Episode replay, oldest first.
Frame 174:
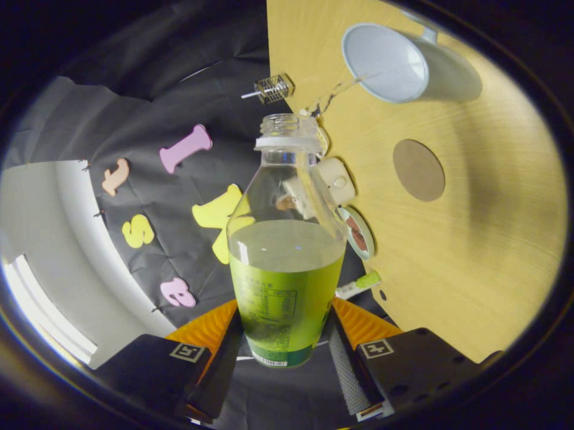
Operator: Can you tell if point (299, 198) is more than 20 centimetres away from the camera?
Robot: no
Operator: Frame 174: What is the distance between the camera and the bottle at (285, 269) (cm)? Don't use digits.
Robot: seven centimetres
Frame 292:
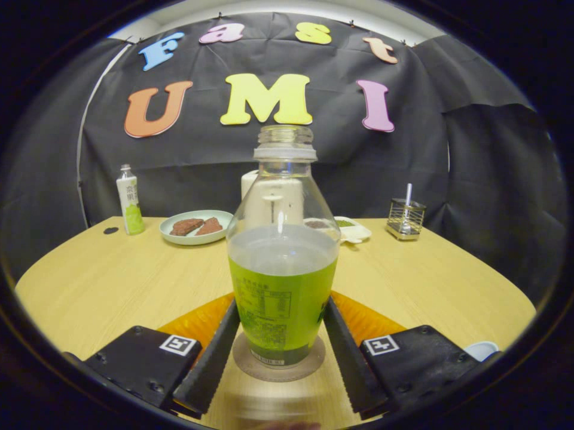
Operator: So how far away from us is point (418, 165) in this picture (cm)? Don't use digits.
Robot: sixty-seven centimetres
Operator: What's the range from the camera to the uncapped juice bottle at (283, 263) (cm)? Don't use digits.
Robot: eight centimetres
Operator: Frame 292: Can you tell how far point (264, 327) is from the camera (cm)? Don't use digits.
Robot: nine centimetres
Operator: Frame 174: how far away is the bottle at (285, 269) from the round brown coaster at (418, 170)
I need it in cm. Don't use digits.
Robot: twenty-seven centimetres
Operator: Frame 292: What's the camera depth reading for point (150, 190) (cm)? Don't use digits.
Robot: fifty-six centimetres
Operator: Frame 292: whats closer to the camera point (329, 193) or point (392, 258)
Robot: point (392, 258)
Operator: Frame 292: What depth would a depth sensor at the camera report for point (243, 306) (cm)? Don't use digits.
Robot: nine centimetres
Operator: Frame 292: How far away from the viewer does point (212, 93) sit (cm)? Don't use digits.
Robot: fifty-two centimetres
